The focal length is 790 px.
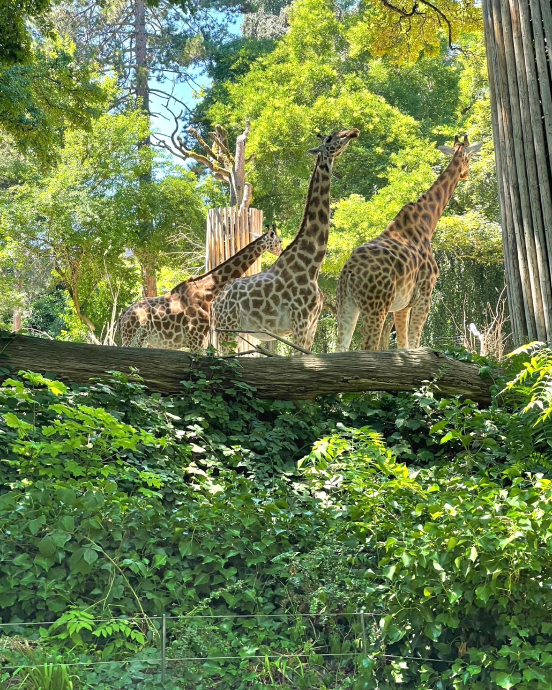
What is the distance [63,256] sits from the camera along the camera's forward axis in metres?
22.5

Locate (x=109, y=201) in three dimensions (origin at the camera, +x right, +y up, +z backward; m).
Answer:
(-4.60, 3.97, -21.69)

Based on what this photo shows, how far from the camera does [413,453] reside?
611 cm

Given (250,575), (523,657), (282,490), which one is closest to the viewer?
(523,657)

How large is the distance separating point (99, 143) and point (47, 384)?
18.8 m

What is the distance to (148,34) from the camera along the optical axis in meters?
29.4

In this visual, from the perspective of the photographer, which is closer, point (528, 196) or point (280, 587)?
point (280, 587)

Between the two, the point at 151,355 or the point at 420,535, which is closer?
the point at 420,535

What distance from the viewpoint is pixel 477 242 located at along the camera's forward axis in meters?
16.4

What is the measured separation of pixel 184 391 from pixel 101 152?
57.9 feet

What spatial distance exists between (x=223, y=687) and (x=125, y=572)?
2.60ft

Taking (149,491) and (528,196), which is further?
(528,196)

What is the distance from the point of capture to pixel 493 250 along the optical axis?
16.4m

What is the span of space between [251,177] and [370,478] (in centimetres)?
1847

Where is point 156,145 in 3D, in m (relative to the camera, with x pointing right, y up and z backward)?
(-3.58, 5.99, -23.57)

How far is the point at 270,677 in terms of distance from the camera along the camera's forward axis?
3.49 meters

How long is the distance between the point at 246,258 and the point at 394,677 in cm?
580

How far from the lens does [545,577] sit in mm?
3499

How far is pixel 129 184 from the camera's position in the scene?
22.6 m

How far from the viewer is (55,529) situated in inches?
150

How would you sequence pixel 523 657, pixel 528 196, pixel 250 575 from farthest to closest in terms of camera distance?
1. pixel 528 196
2. pixel 250 575
3. pixel 523 657

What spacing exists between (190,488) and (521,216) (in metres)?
4.30

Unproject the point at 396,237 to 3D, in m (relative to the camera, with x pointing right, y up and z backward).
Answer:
(1.28, 1.15, -8.38)
